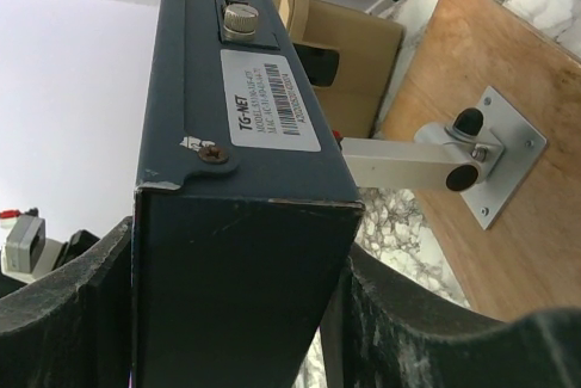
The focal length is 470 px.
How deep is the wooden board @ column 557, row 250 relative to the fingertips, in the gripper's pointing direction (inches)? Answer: 3.6 in along the approach axis.
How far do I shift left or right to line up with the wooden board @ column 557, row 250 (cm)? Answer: Close to 23.4 cm to the right.
